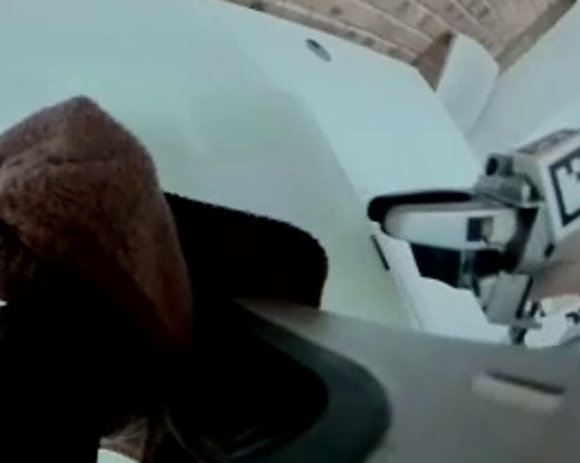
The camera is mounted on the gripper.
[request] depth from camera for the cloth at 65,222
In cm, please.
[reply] 6.3 cm.
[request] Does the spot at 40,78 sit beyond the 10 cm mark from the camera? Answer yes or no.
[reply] Yes.
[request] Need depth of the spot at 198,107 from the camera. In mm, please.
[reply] 319 mm.
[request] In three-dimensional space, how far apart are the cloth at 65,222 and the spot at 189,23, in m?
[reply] 0.404 m.
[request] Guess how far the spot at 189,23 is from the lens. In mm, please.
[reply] 361 mm.
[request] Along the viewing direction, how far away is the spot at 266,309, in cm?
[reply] 10.1 cm.
